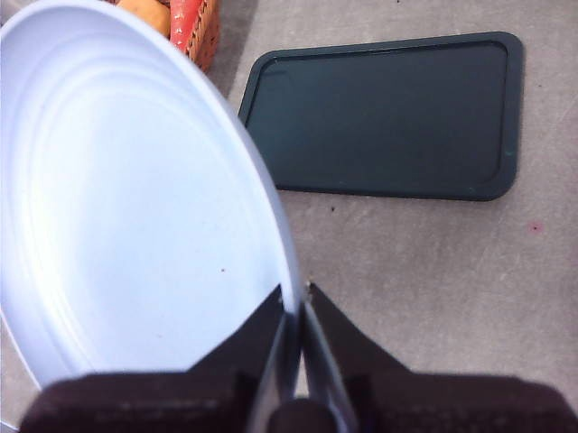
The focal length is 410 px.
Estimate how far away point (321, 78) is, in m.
0.429
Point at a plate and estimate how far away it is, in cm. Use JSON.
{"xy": [147, 238], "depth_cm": 18.2}
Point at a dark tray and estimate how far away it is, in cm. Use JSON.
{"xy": [414, 117], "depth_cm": 37.4}
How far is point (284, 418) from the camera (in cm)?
7.1
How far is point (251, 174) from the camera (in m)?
0.110
